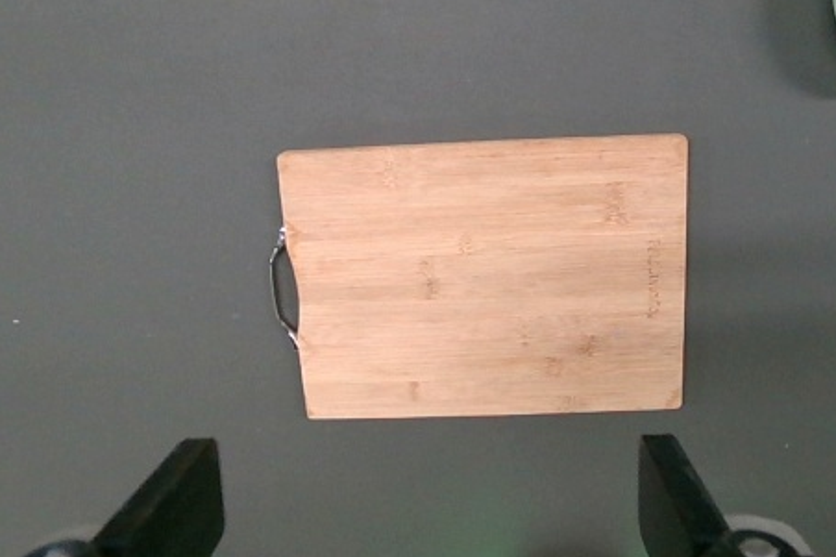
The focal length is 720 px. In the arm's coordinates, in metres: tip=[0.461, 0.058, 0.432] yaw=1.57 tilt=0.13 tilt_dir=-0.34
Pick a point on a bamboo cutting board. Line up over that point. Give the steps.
Bamboo cutting board: at (481, 278)
Spot straight below the gripper: (486, 179)
Offset right in the picture: about -0.005 m
Offset up in the picture: about -0.084 m
Picture right, in the arm's axes = (cos(yaw), sin(yaw)) = (cos(1.57), sin(1.57)) = (0.001, 1.000)
Picture up, in the arm's axes = (-sin(yaw), cos(yaw)) = (-1.000, 0.001)
Move = offset right * picture right + offset up * picture up = -0.005 * (0.001, 1.000) + (-0.084) * (-1.000, 0.001) = (0.084, -0.005) m
Goal = tip + move = (0.461, 0.058) + (0.084, -0.005) = (0.545, 0.053) m
Length of the move = sqrt(0.084^2 + (-0.005)^2) = 0.084 m
Lined up already (within 0.02 m)? 0.084 >= 0.02, so no
